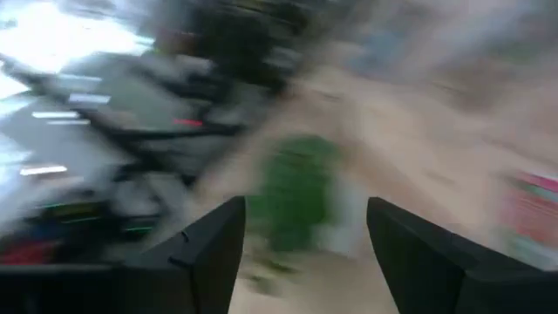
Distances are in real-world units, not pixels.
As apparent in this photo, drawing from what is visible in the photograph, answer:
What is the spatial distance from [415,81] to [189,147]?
2.059 ft

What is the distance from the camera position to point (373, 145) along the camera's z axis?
0.39 metres

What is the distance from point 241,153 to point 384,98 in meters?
0.41

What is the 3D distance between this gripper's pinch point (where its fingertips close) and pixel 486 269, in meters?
0.06

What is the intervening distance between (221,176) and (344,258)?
49.9 centimetres

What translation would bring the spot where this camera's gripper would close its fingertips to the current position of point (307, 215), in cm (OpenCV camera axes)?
(1.2, 2.9, 13.1)

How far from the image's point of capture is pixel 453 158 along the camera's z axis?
0.28m

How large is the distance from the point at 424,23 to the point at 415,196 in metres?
0.34

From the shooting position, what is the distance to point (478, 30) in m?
0.37

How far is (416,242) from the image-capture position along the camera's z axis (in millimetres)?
74

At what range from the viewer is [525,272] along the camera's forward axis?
0.05 m

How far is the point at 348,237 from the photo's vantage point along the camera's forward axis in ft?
0.98

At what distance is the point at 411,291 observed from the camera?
3.05 inches

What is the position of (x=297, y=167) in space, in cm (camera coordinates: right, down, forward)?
(1.5, 0.7, 24.2)

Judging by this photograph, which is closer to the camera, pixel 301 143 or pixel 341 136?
pixel 301 143

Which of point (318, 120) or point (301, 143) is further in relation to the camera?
point (318, 120)

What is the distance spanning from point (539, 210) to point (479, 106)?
13.3cm

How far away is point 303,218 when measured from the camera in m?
0.24

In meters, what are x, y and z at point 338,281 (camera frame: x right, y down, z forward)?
(0.060, 0.126, 0.292)

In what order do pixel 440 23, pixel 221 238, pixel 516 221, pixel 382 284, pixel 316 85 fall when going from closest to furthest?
pixel 221 238 → pixel 516 221 → pixel 382 284 → pixel 440 23 → pixel 316 85

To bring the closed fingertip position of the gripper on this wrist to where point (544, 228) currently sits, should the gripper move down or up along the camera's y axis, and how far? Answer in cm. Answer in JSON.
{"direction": "down", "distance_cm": 2.9}

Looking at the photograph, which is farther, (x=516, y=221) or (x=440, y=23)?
(x=440, y=23)

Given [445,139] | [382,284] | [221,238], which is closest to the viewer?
[221,238]

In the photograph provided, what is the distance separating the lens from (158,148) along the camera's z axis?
0.78 meters

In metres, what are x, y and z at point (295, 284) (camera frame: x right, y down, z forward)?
(0.017, 0.148, 0.334)

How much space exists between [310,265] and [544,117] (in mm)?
266

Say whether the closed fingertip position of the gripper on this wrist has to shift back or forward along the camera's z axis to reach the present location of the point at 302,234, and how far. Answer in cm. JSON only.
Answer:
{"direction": "forward", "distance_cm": 13.6}
